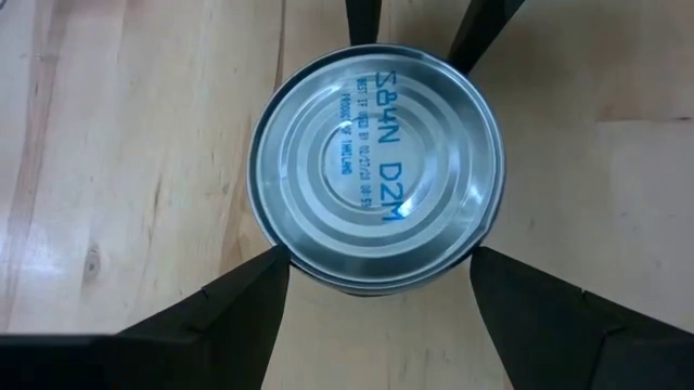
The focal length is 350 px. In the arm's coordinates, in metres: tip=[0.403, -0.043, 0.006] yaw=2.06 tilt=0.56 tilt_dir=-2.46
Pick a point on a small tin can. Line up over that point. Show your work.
Small tin can: at (377, 168)
Where the gripper would land: (382, 259)
Gap right in the picture ~ 0.000 m
Gap up in the picture ~ 0.025 m
Picture right, in the arm's axes = (cos(yaw), sin(yaw)) = (cos(2.06), sin(2.06)) = (-0.470, 0.883)
Picture up, in the arm's axes = (-sin(yaw), cos(yaw)) = (-0.883, -0.470)
Move = gap right * picture right + gap up * picture up = 0.000 * (-0.470, 0.883) + 0.025 * (-0.883, -0.470) = (-0.022, -0.012) m
Goal = tip + move = (0.403, -0.043) + (-0.022, -0.012) = (0.381, -0.055) m
Length of the move = sqrt((-0.022)**2 + (-0.012)**2) = 0.025 m
Already lined up (within 0.02 m)? 0.025 >= 0.02, so no
